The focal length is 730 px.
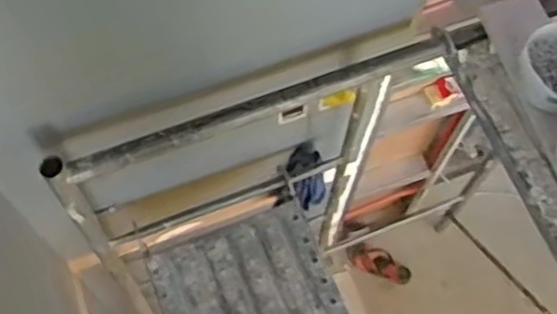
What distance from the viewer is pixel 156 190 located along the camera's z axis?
71.79 inches

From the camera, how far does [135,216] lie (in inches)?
72.83

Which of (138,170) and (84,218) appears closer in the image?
(84,218)

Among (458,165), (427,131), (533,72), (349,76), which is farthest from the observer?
(458,165)

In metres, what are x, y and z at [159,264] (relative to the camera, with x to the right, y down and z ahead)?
(-0.266, 0.241, 1.642)

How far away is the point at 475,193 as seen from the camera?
2808mm

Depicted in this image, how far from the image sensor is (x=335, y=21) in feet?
4.991

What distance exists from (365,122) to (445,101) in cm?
39.0

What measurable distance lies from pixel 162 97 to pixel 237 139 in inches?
10.21

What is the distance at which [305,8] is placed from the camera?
1.516 m

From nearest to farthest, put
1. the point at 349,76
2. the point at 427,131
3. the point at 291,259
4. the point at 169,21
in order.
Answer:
the point at 349,76 < the point at 169,21 < the point at 291,259 < the point at 427,131

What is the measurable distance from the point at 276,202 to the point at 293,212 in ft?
1.141

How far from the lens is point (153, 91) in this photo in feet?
5.119

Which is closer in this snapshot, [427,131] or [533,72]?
[533,72]

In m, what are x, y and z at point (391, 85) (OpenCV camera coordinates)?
(0.261, -0.166, 1.706)

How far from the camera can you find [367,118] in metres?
1.765

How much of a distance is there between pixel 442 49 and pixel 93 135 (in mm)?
711

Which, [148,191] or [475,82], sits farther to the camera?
[148,191]

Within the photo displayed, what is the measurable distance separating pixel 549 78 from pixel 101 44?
857mm

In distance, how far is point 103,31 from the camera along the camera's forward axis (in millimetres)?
1470

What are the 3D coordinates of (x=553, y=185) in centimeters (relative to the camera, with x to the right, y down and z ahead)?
(47.9, 4.9, 128.4)

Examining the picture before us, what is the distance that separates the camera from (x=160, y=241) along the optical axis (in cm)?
196.7

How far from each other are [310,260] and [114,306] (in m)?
1.008
